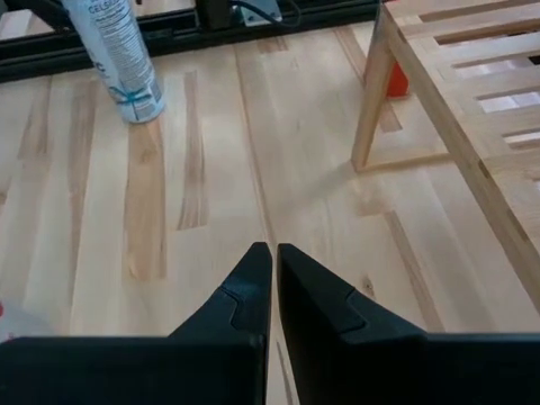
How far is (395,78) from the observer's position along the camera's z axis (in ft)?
1.334

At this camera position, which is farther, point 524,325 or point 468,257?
point 468,257

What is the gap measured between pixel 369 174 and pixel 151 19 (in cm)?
38.2

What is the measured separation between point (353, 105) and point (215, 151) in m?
0.170

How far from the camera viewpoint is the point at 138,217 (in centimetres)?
36.0

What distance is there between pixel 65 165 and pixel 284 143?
248 mm

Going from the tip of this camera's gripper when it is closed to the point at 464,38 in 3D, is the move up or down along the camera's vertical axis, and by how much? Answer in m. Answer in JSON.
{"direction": "up", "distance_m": 0.118}

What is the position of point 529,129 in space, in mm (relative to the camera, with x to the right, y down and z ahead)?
(125, -35, 184)

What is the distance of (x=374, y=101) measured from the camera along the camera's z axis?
0.304 meters

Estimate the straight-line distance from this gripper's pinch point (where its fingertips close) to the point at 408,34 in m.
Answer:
0.189

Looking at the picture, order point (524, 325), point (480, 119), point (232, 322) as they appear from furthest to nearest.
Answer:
point (524, 325)
point (480, 119)
point (232, 322)

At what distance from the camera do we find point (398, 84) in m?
0.416

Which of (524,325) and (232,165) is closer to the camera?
(524,325)

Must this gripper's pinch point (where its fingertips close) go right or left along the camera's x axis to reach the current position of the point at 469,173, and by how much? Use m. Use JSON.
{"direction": "right", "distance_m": 0.096}

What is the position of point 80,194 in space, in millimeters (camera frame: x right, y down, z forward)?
(-203, -9, 377)

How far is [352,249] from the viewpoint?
13.19 inches

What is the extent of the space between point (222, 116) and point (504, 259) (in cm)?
31.6

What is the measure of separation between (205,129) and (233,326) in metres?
0.381

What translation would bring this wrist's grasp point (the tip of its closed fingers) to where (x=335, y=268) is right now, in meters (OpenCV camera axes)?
(0.054, 0.040, 0.217)

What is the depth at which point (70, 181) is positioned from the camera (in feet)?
1.266

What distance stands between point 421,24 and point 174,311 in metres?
0.281

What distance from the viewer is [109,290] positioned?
12.60 inches

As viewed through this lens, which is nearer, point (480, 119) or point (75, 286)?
point (480, 119)

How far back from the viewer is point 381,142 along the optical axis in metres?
0.398

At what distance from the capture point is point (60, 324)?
30.5 centimetres

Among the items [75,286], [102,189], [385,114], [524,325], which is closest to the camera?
[524,325]

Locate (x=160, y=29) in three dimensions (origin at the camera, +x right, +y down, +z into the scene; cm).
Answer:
(-15.7, -24.8, 50.9)
